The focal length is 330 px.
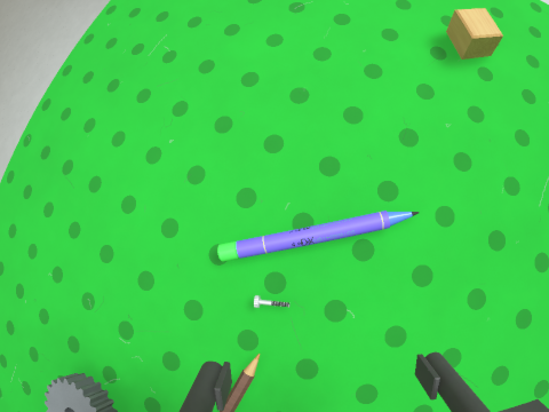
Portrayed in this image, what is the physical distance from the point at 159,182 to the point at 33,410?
23.8cm

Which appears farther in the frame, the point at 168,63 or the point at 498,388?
the point at 168,63

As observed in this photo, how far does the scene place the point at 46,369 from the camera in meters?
0.209

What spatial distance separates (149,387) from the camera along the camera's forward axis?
193 mm

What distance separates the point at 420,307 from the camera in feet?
0.579

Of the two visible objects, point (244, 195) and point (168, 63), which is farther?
point (168, 63)

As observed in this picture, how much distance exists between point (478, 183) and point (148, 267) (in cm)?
22.3

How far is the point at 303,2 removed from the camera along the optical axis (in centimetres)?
23.8

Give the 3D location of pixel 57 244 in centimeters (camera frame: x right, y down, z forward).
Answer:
(-17.4, 3.0, 22.9)

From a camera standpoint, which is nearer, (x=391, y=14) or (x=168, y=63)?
(x=391, y=14)

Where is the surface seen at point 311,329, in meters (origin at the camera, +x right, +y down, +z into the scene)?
(0.021, 0.072, 0.185)

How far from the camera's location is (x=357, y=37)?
0.730 feet

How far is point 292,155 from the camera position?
210 millimetres

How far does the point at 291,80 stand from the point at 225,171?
7.8 cm

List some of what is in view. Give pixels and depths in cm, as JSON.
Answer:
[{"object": "bolt", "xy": [269, 302], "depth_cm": 18.8}, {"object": "pen", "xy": [311, 235], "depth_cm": 18.7}, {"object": "cube", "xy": [474, 33], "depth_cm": 17.8}]

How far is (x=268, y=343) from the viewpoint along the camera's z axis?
0.187 meters

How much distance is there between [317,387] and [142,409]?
4.84 inches

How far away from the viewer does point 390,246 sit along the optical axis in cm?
18.7
